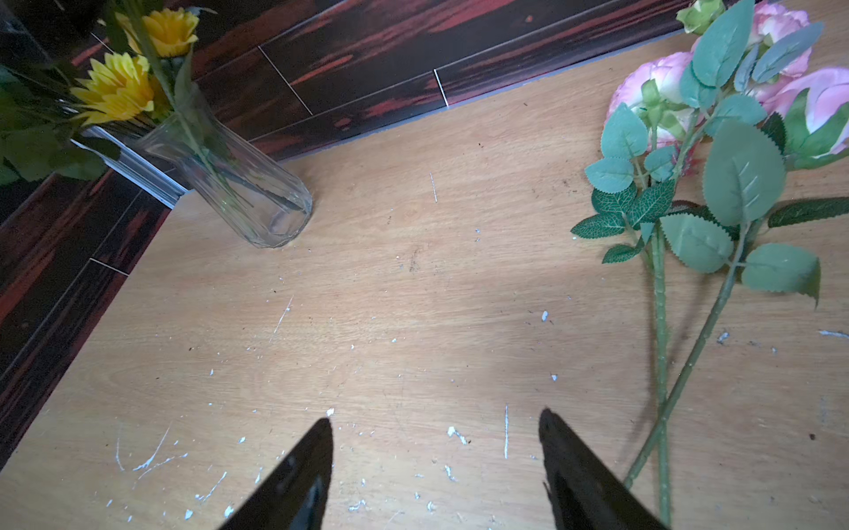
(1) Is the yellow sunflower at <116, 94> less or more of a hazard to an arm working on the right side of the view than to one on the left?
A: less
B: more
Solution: A
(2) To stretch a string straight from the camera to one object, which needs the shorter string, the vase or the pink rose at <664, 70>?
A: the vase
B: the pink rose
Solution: B
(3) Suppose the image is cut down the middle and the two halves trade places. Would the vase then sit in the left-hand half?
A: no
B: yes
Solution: A
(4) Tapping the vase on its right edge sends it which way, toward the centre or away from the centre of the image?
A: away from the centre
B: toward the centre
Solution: A
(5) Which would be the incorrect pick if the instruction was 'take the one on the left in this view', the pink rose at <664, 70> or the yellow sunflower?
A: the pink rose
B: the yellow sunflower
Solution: A
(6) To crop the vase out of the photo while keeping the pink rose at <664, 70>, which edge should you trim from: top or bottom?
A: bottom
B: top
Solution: A
